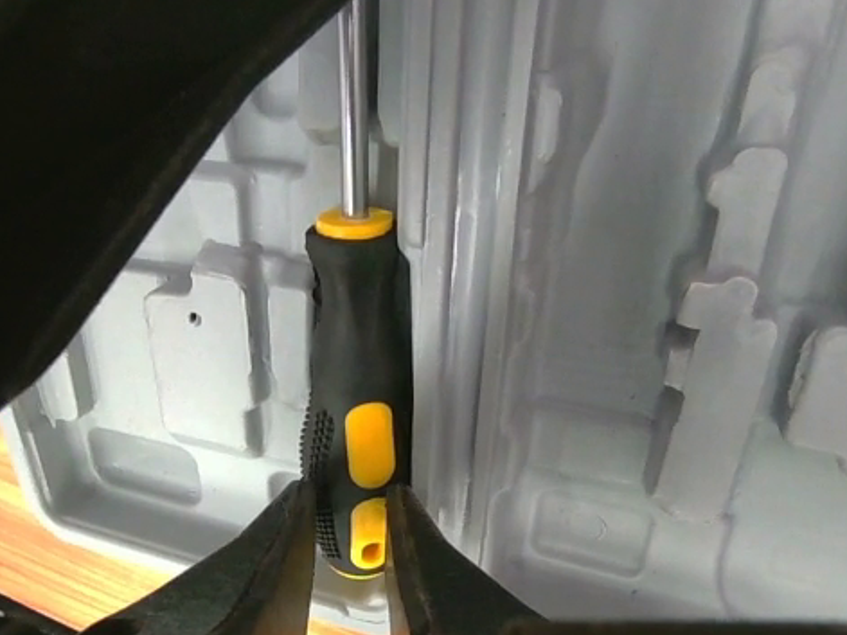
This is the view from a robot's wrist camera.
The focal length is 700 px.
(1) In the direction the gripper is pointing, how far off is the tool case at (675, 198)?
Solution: 2.1 centimetres
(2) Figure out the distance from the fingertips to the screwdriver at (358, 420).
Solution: 2.1 centimetres
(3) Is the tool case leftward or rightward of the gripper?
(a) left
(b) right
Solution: b
